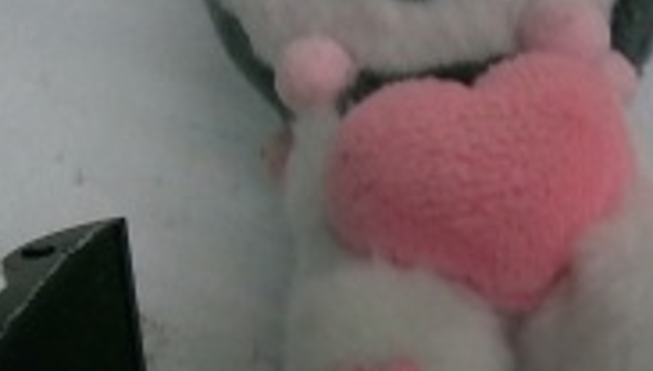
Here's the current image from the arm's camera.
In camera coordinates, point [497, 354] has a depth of seventy-one millimetres.
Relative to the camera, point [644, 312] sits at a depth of sixty-five millimetres.
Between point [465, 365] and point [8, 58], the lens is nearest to point [465, 365].
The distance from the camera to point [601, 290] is sixty-seven millimetres.
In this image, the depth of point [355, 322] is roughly seventy-three millimetres.
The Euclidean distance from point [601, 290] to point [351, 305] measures twenty-three millimetres.
